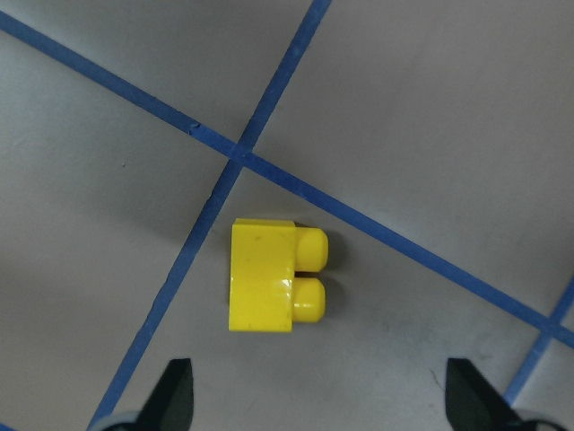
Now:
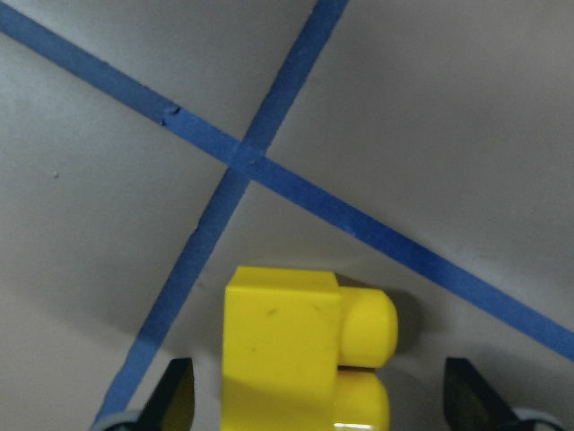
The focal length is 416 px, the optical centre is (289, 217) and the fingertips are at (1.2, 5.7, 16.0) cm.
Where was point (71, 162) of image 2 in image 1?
[133, 157]
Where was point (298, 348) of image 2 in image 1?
[272, 258]
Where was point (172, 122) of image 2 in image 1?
[195, 132]
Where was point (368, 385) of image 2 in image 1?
[313, 282]
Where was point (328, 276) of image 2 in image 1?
[290, 222]
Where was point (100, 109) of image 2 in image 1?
[151, 125]
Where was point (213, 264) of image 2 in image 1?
[220, 218]
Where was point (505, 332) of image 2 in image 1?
[395, 255]
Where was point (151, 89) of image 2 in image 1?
[182, 112]
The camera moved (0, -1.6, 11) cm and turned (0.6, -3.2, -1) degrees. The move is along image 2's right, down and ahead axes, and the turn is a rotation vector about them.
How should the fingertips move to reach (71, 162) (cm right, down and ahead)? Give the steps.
Match in image 1: (133, 157)
Lens distortion: small
Corrected for the turn = (133, 157) rotated by (-0.6, 3.2, 1) degrees = (160, 160)
Shift in x = 160 - 71 = 89 px
Pixels from centre = 160 - 289 = -129 px
Depth = (focal length * move right - pixels from centre * move ahead) / shift = (416 * 0 - (-129) * 11) / 89 = (0 - (-1419)) / 89 = 1419 / 89 = 15.9 cm
Right of the camera = (x - centre x) * depth / focal length = (71 - 289) * 15.9 / 416 = -8.3 cm
Down from the camera = (y - centre y) * depth / focal length = (162 - 217) * 15.9 / 416 = -2.1 cm
Offset = (right, down, depth) - fingertips = (-8.3, -2.1, 15.9) - (1.2, 5.7, 16.0) = (-9.5, -7.8, -0.1) cm
Between the fingers? no
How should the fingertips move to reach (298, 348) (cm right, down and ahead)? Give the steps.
Match in image 1: (272, 258)
Lens distortion: small
Corrected for the turn = (272, 258) rotated by (-0.6, 3.2, 1) degrees = (294, 262)
Shift in y = 262 - 348 = -86 px
Pixels from centre = 262 - 217 = 45 px
Depth = (focal length * move down - pixels from centre * move ahead) / shift = (416 * (-1.6) - 45 * 11) / (-86) = (-665.6 - 495) / (-86) = -1160.6 / (-86) = 13.5 cm
Right of the camera = (x - centre x) * depth / focal length = (298 - 289) * 13.5 / 416 = 0.3 cm
Down from the camera = (y - centre y) * depth / focal length = (348 - 217) * 13.5 / 416 = 4.3 cm
Offset = (right, down, depth) - fingertips = (0.3, 4.3, 13.5) - (1.2, 5.7, 16.0) = (-0.9, -1.4, -2.5) cm
Between the fingers? maybe
